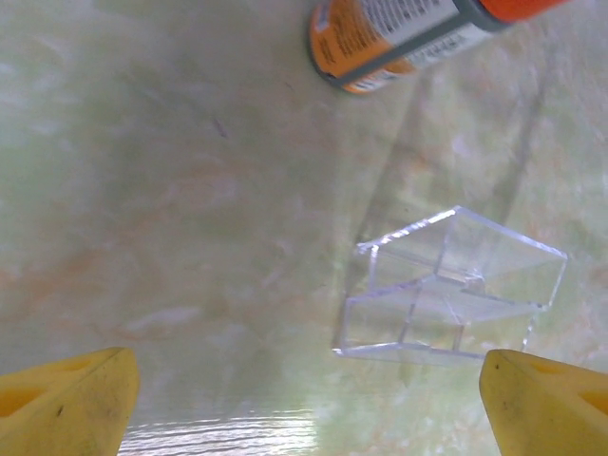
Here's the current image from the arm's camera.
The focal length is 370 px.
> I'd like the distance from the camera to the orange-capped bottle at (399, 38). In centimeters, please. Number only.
15.4
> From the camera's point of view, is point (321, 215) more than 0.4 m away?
No
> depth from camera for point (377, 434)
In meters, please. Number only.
0.225
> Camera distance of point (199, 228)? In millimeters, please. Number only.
169
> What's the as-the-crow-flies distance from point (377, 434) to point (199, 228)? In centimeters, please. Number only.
16.5
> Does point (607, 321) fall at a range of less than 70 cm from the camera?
Yes
